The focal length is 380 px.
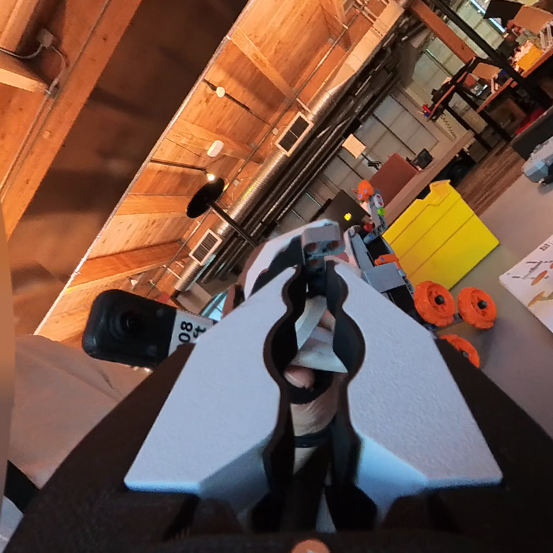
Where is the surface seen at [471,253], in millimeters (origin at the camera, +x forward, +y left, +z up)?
(458, -248, 26)

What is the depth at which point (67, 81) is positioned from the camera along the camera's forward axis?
3093mm

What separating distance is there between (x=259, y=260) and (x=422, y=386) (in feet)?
0.497

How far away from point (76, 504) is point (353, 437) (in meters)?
0.047

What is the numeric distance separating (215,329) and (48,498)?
48mm

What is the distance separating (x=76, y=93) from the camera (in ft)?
10.174

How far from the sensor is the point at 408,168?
2.806 m

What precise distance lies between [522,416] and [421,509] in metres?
0.031

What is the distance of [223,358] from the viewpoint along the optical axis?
91 mm

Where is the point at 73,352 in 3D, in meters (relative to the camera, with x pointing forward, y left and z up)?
(0.431, 0.213, -0.086)

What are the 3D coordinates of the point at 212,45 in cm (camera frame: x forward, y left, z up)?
(282.6, 41.2, 157.5)

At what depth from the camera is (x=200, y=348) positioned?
94mm

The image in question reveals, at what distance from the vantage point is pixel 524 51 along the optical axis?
123.56 inches

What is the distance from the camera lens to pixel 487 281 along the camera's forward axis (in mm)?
394

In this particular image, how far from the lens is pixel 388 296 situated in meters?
0.326

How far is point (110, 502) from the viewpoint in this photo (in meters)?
0.062
